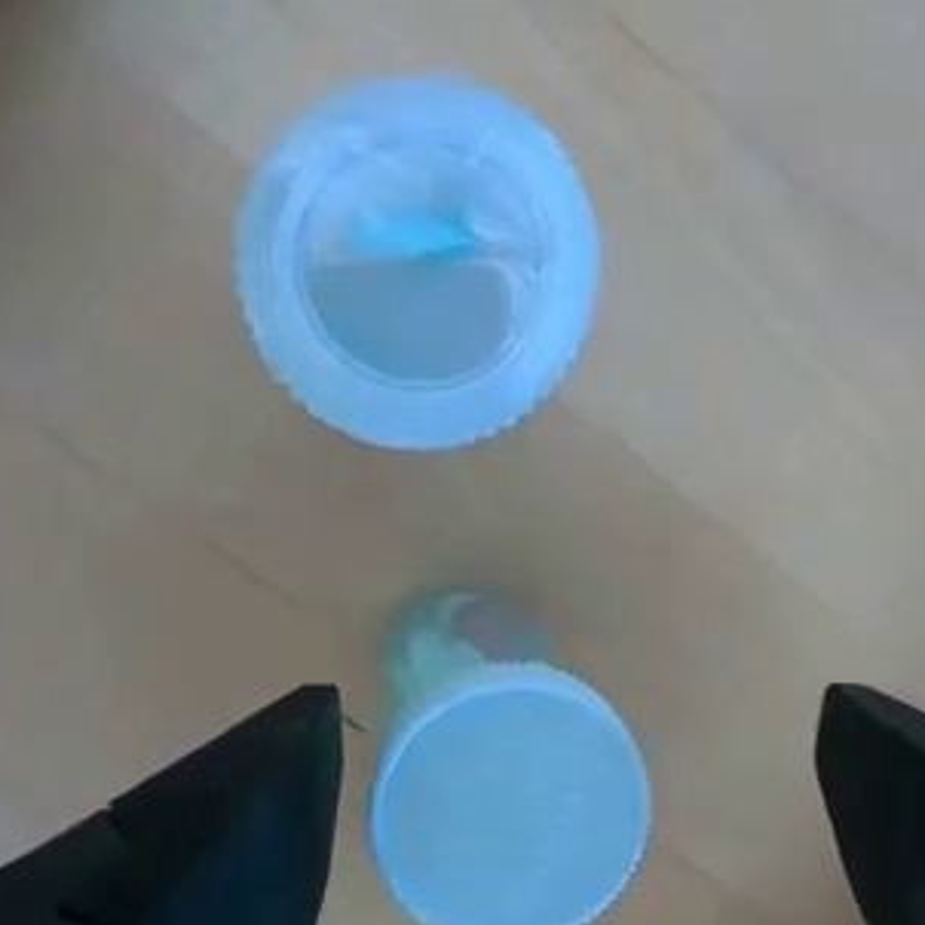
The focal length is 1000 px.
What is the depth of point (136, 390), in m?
0.14
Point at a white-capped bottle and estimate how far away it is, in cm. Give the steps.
Position in the image: (513, 807)
Edges: (377, 759), (651, 792)
Apparent span = √((651 - 377)² + (792 - 759)²) = 276 px
Actual span ≈ 2.6 cm
Distance from the camera = focal length · actual span / apparent span = 1000 · 2.6 / 276 = 9.4 cm
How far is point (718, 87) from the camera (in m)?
0.14
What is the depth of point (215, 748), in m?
0.09
